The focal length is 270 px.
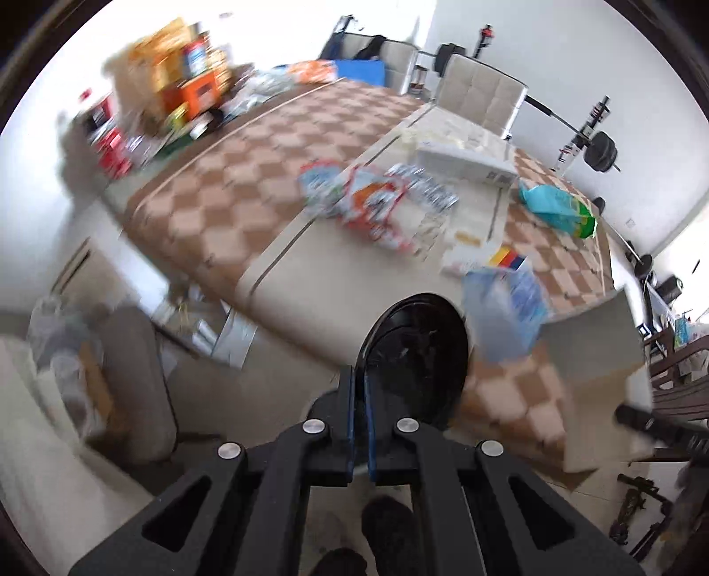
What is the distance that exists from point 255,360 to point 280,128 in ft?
2.966

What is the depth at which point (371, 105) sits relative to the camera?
1.840ft

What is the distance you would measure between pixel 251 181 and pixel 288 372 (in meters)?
0.848

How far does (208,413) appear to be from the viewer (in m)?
0.952

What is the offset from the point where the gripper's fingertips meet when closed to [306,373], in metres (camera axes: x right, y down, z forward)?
(-0.198, 0.262, 0.948)

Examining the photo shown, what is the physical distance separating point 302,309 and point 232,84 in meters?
0.595

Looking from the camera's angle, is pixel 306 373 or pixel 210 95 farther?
pixel 306 373

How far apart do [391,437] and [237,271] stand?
291mm

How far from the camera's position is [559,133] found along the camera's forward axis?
1.493 meters

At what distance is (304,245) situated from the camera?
13.34 inches

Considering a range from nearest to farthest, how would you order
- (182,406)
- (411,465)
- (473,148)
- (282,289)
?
(411,465), (282,289), (473,148), (182,406)

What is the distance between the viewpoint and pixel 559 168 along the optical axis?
1.603 metres

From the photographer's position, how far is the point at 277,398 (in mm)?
1019

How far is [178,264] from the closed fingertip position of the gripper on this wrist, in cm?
32.4

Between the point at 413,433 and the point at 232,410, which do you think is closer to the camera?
the point at 413,433

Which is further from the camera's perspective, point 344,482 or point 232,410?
point 232,410

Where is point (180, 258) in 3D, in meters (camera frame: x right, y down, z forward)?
(-0.240, -0.060, 0.316)

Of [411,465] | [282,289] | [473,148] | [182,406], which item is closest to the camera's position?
[411,465]

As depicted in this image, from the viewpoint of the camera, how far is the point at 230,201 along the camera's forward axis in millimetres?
364

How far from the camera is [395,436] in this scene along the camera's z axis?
7.7cm

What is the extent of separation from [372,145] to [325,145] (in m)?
0.091

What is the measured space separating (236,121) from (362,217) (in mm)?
424

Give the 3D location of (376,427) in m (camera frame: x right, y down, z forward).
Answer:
(0.007, 0.042, 0.083)

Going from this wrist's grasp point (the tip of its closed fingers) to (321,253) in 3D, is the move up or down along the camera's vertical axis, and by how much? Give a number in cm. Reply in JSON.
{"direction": "up", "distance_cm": 9.5}

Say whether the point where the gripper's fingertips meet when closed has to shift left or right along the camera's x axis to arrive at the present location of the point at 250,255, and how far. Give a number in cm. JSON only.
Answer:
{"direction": "left", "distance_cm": 13.2}

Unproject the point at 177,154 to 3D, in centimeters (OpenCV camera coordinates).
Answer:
(-36.4, -30.3, 41.2)

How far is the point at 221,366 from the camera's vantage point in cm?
104.8
